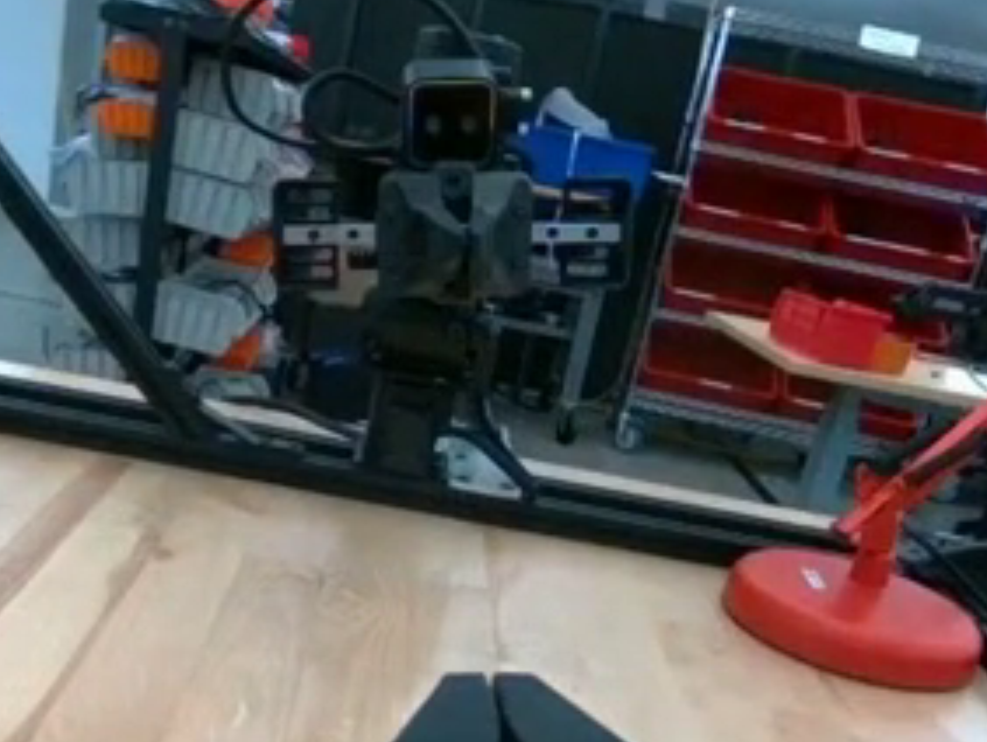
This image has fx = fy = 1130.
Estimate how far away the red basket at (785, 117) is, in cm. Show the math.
Actual size ≈ 51.8 cm
Edges: (717, 103), (854, 131)
Size in the image = √((854 - 717)² + (131 - 103)²) = 140 px
Distance from the camera = focal length · actual size / size in the image = 1130 · 51.8 / 140 = 418.1 cm
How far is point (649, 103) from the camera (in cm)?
446.9
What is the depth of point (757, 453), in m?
4.761
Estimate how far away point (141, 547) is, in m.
0.620
